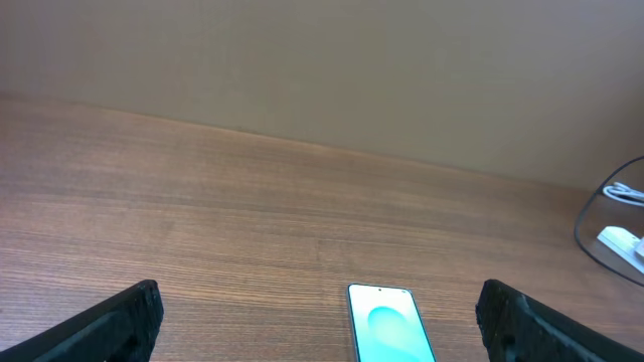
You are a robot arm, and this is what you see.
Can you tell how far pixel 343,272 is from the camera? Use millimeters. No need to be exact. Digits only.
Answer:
352
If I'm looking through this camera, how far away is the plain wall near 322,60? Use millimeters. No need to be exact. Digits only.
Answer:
555
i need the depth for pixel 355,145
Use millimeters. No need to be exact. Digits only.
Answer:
646
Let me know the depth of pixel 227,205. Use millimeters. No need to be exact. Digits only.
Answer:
407
